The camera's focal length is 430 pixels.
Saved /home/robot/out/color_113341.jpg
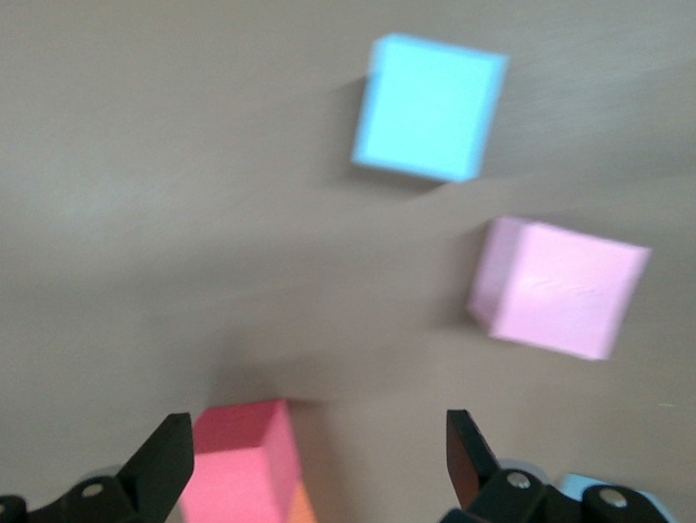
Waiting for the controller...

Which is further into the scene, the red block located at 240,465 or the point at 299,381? point at 299,381
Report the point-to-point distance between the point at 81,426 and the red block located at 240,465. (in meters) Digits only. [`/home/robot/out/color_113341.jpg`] 0.157
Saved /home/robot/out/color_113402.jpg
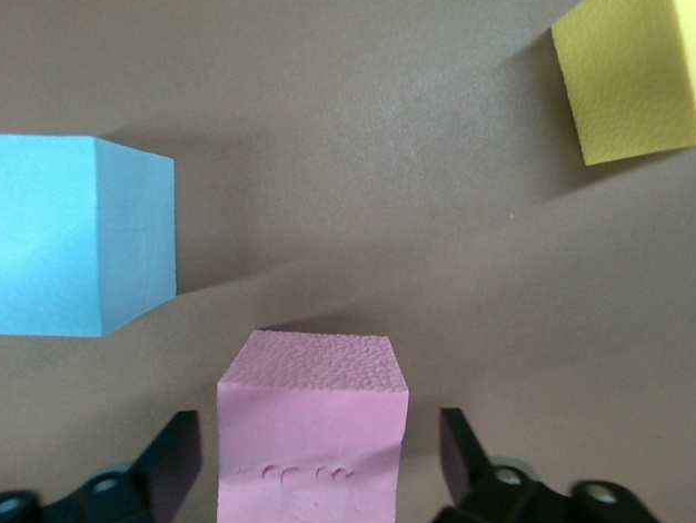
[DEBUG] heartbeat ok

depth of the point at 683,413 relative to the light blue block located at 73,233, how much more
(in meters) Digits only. 0.075
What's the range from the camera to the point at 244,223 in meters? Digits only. 0.185
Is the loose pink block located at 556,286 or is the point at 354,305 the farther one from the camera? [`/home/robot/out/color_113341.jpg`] point at 354,305
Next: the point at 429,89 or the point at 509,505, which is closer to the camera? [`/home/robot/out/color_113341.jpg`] point at 509,505
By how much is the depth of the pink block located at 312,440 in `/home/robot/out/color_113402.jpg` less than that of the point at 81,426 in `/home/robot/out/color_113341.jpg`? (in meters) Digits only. 0.188
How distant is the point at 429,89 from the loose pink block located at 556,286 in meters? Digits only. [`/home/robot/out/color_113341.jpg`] 0.120
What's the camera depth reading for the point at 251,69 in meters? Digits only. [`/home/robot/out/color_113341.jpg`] 0.270
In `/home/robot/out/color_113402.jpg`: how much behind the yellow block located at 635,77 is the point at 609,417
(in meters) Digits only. 0.061
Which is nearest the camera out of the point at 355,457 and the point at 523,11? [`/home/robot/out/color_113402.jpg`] point at 355,457
